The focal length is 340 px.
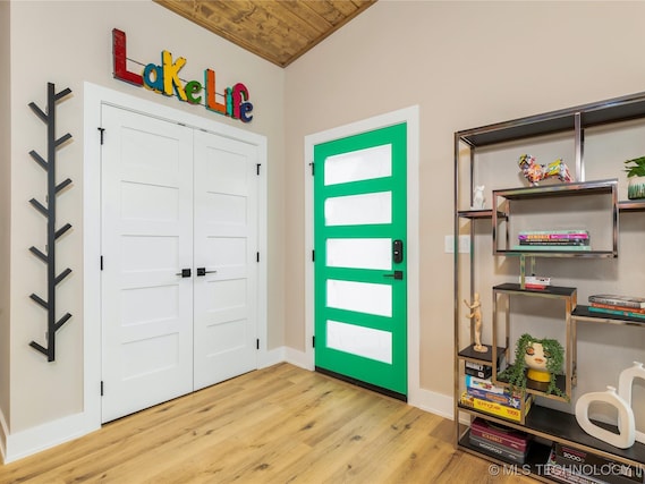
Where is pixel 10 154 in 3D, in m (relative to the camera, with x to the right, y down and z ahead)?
(-1.78, -0.50, 2.00)

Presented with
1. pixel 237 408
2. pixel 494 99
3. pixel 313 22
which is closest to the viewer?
pixel 494 99

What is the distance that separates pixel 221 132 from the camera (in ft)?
9.64

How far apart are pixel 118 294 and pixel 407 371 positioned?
2123 mm

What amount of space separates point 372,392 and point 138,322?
1838 millimetres

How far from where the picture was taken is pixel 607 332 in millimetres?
1741

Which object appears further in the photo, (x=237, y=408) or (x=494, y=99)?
(x=237, y=408)

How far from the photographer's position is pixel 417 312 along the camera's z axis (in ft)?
8.11

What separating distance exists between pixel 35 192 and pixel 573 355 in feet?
10.5

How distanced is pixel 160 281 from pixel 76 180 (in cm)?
85

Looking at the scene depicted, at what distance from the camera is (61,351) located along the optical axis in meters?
2.15

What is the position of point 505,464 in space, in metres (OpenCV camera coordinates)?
(0.98, 1.19, 1.80)

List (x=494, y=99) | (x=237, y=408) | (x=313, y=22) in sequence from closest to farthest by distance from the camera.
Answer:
(x=494, y=99) < (x=237, y=408) < (x=313, y=22)

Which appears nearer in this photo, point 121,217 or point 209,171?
point 121,217

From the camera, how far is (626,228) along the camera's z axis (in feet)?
5.52

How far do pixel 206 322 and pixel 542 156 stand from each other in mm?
2687

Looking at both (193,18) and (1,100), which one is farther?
(193,18)

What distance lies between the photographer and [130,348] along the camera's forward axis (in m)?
2.44

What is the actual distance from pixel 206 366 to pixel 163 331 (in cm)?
50

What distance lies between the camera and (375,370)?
273 cm

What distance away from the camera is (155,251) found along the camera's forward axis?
2.55m

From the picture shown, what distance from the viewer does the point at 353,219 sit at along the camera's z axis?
291 cm

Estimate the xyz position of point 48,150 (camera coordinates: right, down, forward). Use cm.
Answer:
(-162, -54, 208)
